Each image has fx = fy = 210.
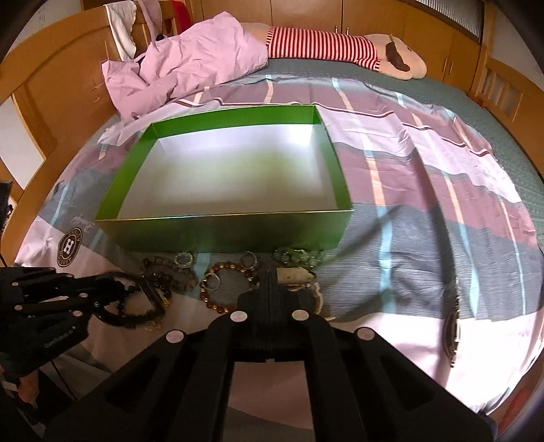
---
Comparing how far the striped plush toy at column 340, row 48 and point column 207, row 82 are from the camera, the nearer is point column 207, row 82.
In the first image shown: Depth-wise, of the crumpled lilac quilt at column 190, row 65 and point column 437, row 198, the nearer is point column 437, row 198.
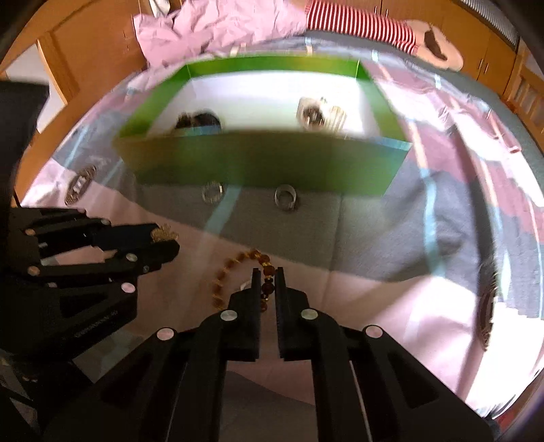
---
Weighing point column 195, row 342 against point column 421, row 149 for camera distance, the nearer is point column 195, row 342.
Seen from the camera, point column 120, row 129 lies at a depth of 16.4 cm.
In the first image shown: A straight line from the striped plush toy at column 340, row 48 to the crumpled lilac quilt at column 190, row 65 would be 66.8 cm long.
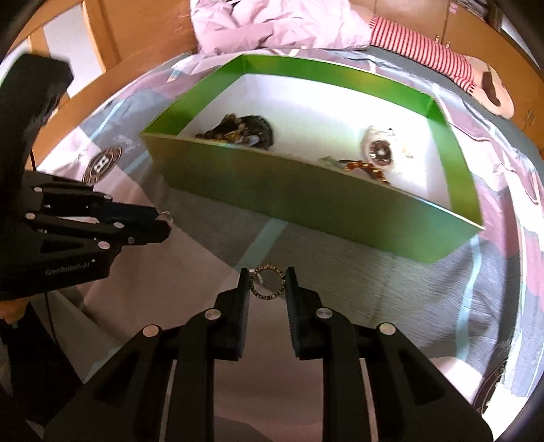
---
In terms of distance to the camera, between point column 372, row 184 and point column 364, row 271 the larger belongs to point column 364, row 271.
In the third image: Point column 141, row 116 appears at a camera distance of 29.0 cm.
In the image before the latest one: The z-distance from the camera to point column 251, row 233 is 18.0 cm.
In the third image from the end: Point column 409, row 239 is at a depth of 22.0 cm.
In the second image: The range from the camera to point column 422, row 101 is 28.5 cm.
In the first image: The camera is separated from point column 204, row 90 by 49.1 cm.
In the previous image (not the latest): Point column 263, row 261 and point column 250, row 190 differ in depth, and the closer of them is point column 263, row 261.
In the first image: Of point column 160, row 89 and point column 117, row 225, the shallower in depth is point column 117, row 225.
